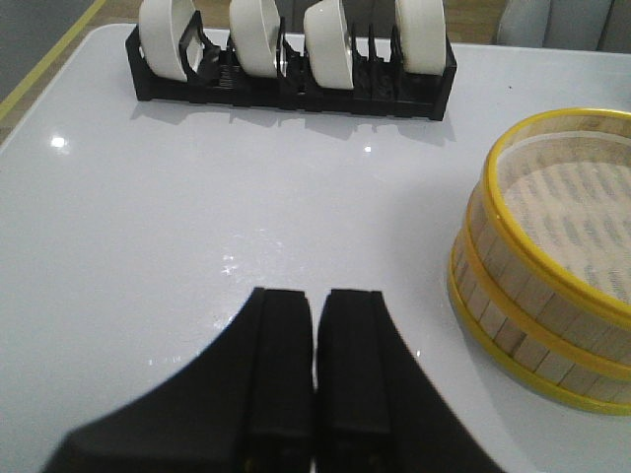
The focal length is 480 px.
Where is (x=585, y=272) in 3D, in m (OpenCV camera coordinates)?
(0.190, 0.041, 0.345)

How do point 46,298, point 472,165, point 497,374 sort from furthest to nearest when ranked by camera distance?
point 472,165, point 46,298, point 497,374

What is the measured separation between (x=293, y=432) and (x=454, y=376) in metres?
0.350

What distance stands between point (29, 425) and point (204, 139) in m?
0.351

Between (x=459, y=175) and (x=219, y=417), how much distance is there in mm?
537

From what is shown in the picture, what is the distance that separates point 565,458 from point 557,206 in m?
0.185

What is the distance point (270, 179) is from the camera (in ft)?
1.794

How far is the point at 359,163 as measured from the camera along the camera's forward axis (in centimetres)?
57.6

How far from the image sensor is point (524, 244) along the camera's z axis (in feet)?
1.036

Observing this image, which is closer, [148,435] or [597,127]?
[148,435]

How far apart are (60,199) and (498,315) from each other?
0.435m

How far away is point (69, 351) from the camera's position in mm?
387

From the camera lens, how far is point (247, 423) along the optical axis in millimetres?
72

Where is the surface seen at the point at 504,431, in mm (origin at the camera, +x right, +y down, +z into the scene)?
(139, 160, 361)

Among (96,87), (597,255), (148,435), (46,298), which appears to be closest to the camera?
(148,435)

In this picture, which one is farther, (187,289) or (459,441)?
(187,289)

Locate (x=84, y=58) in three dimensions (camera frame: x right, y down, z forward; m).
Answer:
(-0.335, -0.226, 0.705)

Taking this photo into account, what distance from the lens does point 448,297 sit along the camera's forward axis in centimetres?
44.4

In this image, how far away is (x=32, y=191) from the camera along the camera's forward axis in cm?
51.0

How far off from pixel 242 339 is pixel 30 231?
0.462 metres

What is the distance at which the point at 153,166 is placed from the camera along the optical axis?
55.1 centimetres

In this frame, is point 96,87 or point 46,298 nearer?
point 46,298

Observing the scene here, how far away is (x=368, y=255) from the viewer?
1.559ft
